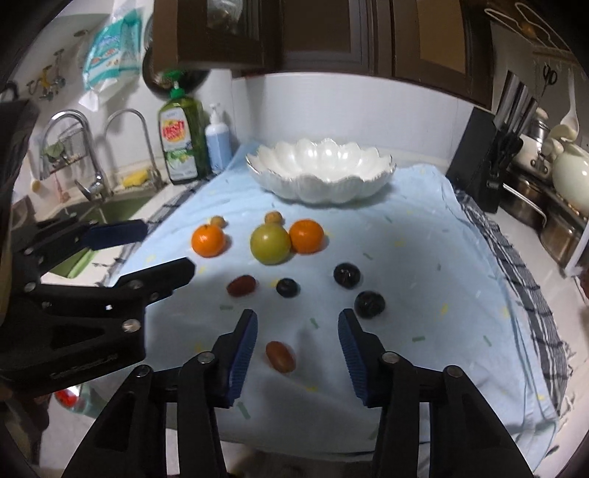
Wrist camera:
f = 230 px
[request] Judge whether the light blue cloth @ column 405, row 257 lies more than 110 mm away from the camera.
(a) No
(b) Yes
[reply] (b)
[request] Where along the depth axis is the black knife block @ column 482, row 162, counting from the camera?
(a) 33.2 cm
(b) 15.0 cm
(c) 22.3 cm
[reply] (a)
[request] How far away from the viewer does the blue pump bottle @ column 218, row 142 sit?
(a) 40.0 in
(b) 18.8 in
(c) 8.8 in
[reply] (b)
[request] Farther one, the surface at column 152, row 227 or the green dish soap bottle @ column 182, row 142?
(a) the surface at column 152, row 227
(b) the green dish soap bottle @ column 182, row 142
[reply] (b)
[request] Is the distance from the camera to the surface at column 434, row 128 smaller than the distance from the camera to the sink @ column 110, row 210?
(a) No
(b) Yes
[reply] (b)
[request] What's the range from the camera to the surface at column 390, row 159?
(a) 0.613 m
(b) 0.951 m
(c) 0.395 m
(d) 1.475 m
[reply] (c)
